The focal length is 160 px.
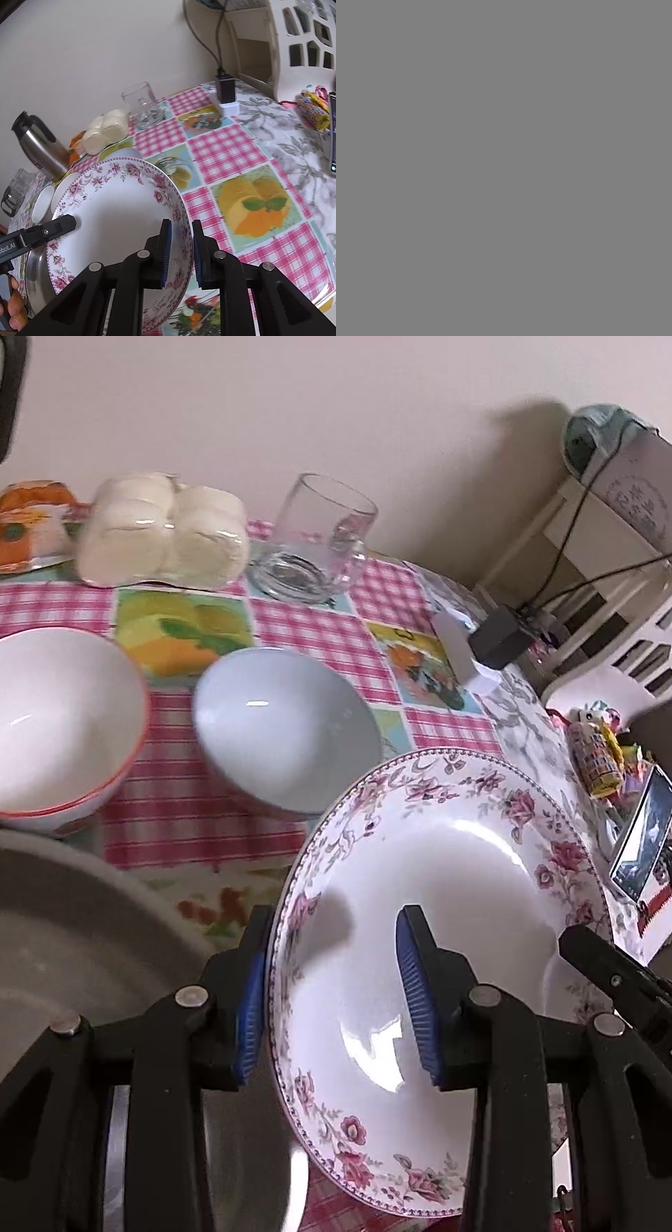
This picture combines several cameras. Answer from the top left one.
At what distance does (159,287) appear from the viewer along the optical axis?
0.200 ft

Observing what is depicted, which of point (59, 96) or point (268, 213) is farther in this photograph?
point (59, 96)

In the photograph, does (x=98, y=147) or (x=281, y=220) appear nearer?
(x=281, y=220)

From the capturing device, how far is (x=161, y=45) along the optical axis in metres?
0.438

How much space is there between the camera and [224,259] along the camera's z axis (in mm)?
70

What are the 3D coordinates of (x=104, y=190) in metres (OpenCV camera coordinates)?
(-0.076, 0.026, 0.177)

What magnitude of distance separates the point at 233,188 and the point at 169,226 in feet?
0.520

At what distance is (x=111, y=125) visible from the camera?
403 millimetres

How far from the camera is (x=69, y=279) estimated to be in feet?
0.405

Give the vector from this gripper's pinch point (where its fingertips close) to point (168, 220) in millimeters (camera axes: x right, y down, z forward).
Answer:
(-10, -8, -9)

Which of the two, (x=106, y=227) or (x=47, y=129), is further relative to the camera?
(x=47, y=129)

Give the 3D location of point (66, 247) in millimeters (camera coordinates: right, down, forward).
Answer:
(-129, 94, 149)

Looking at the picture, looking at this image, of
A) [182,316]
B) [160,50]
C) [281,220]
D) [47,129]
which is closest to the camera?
[182,316]

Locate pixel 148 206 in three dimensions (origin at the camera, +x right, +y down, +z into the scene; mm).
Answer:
(-19, 37, 150)

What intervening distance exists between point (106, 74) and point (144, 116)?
261 millimetres

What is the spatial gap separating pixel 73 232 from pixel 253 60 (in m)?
0.762

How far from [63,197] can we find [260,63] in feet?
2.550

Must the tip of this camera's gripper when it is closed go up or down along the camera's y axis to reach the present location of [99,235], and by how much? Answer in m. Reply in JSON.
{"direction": "down", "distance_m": 0.026}

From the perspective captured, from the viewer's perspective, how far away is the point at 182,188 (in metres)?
0.269

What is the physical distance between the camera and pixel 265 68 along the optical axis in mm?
495

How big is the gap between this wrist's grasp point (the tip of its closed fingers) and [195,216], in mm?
110

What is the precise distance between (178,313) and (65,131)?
70.7cm

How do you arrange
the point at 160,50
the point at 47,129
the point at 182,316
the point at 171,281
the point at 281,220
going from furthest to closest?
the point at 160,50 > the point at 47,129 > the point at 281,220 > the point at 182,316 > the point at 171,281

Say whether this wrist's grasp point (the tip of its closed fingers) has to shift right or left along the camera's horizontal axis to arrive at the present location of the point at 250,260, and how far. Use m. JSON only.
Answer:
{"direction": "right", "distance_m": 0.095}

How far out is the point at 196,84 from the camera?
0.555 meters

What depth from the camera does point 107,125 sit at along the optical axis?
0.404m

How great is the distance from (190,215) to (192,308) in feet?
0.460
